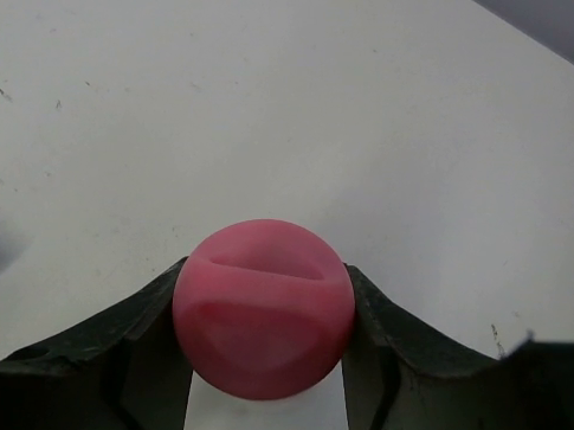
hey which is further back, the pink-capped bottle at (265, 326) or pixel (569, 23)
Pixel (569, 23)
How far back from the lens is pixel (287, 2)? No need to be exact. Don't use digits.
Three hundred eight millimetres
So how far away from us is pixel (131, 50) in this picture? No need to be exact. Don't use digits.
Two hundred seventy-three millimetres
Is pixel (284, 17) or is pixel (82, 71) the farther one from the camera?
Pixel (284, 17)
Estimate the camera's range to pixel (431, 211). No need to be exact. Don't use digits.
Two hundred sixty-three millimetres
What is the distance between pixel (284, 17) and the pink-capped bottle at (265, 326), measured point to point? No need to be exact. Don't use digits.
Two hundred fifty-two millimetres
